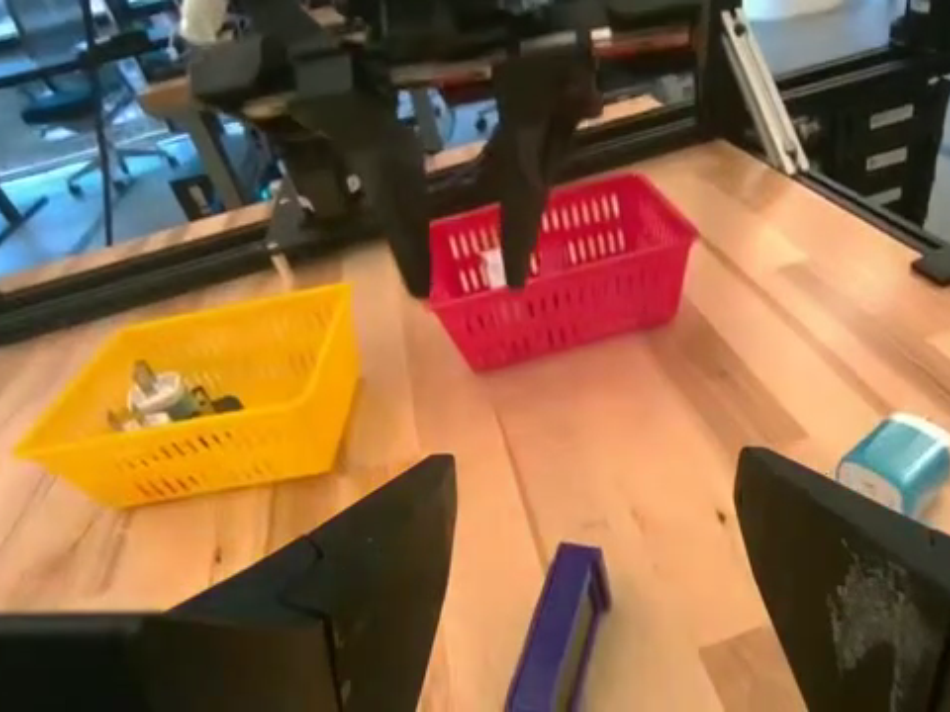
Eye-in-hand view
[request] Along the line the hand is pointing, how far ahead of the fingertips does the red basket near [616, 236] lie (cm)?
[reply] 34.8 cm
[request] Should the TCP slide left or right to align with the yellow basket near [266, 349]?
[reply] Left
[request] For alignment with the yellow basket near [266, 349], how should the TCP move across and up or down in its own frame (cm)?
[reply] 18.3 cm left, 7.2 cm down
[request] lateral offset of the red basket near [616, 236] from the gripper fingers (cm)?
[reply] 3.8 cm right
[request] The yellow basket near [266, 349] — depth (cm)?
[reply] 39.5 cm
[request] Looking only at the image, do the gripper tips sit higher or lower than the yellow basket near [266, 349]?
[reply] Lower
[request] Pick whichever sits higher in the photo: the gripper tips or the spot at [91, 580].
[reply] The gripper tips
